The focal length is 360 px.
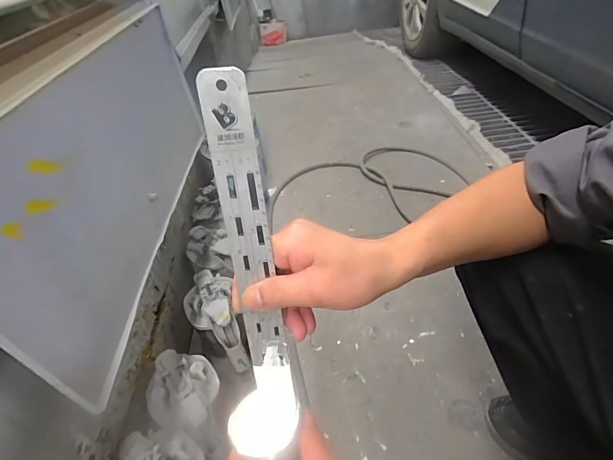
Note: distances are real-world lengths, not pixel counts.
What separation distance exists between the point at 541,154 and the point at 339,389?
1.807 ft

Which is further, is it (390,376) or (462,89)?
(462,89)

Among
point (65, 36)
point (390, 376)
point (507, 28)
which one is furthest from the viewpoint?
point (507, 28)

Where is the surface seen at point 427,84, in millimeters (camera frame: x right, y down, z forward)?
(628, -748, 1856)

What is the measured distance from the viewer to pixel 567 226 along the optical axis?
0.366 meters

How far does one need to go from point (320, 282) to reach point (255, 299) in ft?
0.182

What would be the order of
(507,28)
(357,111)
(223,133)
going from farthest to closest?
(357,111) → (507,28) → (223,133)

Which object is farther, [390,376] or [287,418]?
[390,376]

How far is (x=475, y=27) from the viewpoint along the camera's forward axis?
1479mm

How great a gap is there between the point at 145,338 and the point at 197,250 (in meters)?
0.228

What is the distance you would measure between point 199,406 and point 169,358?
0.425ft

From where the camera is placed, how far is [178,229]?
33.70 inches

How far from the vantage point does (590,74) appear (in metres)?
0.992

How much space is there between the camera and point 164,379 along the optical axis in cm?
59.3

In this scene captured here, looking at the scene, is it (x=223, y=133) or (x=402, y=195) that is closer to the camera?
(x=223, y=133)

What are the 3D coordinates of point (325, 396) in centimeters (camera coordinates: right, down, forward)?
(3.8, 32.0, 70.0)

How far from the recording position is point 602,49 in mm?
959

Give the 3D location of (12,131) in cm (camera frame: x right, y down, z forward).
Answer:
(-25.9, -8.7, 33.3)

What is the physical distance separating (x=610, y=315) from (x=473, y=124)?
126.4 cm

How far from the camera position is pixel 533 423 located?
20.57 inches

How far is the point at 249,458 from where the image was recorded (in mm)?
311

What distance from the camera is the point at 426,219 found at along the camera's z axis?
327mm

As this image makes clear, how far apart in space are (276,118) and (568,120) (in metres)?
1.223
